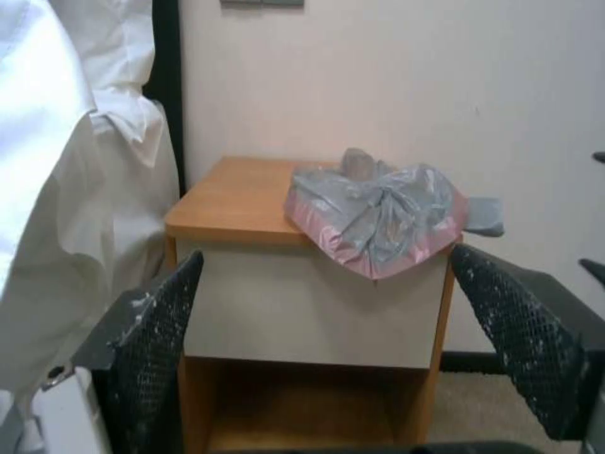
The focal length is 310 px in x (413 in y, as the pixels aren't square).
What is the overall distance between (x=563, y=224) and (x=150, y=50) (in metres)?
0.965

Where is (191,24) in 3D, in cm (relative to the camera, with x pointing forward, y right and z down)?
(63.3, -23.1, -32.3)

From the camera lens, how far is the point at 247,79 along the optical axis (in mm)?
665

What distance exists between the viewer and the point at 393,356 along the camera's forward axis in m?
0.463

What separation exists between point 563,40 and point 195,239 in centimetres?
79.3

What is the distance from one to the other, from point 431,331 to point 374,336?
84mm

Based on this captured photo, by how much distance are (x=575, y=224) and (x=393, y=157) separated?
0.482 metres

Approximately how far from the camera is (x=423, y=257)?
0.360 meters

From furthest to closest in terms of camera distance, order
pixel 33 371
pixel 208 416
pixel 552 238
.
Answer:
pixel 552 238 > pixel 208 416 > pixel 33 371

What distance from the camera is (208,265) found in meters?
0.423

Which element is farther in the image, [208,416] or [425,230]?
[208,416]

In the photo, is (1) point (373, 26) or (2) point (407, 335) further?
(1) point (373, 26)

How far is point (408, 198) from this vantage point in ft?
1.336

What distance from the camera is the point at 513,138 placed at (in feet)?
2.302

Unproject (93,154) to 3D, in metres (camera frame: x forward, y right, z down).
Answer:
(0.230, -0.158, -0.044)

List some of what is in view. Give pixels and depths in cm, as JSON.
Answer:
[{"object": "table", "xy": [239, 202], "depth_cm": 47.2}, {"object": "bag", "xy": [375, 217], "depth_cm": 38.7}]

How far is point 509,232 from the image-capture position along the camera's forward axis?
2.516 ft

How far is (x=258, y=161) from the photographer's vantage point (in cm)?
67.5
